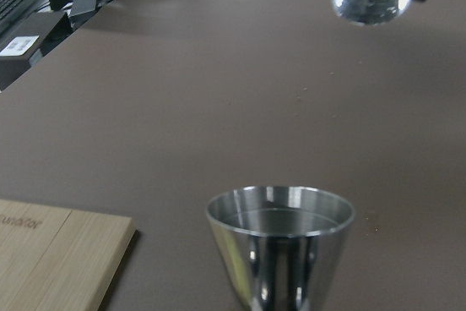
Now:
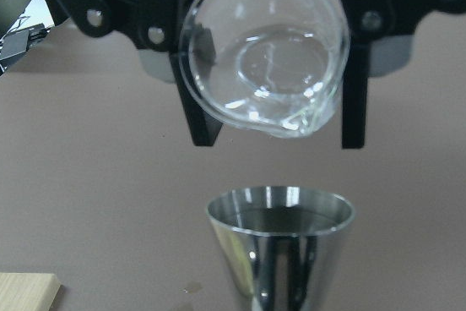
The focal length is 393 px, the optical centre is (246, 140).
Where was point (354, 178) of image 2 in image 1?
[418, 164]
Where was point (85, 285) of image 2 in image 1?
[158, 232]
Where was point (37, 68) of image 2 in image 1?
[108, 27]
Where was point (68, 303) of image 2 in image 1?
[143, 247]
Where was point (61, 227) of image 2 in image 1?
[134, 178]
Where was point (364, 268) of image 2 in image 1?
[424, 251]
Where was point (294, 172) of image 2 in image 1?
[357, 152]
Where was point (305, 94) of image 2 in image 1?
moved
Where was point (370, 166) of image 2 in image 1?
[435, 154]
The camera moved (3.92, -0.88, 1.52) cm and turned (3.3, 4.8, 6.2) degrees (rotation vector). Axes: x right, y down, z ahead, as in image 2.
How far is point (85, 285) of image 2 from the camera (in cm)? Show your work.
In image 1: (158, 232)
Lens distortion: small
Corrected for the turn = (158, 232) rotated by (-3.3, -4.8, -6.2) degrees = (133, 270)
Shift in x = 133 - 85 = 48 px
Pixels from centre = 133 - 246 = -113 px
Depth = (focal length × move right - pixels from centre × move ahead) / shift = (393 × 3.92 - (-113) × 1.52) / 48 = (1540.56 - (-171.76)) / 48 = 1712.32 / 48 = 35.7 cm
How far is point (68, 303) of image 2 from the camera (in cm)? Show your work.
In image 1: (143, 247)
Lens distortion: small
Corrected for the turn = (143, 247) rotated by (-3.3, -4.8, -6.2) degrees = (119, 288)
Shift in x = 119 - 68 = 51 px
Pixels from centre = 119 - 246 = -127 px
Depth = (focal length × move right - pixels from centre × move ahead) / shift = (393 × 3.92 - (-127) × 1.52) / 51 = (1540.56 - (-193.04)) / 51 = 1733.6 / 51 = 34.0 cm
